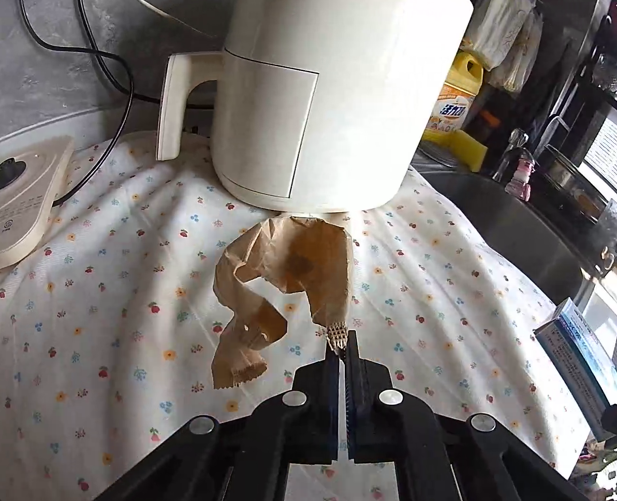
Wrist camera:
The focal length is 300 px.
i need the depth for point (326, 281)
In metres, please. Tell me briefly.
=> About 0.130 m from the camera.
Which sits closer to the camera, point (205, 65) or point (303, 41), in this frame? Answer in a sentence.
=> Point (303, 41) sits closer.
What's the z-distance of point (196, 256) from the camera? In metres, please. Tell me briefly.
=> Maybe 0.217 m.
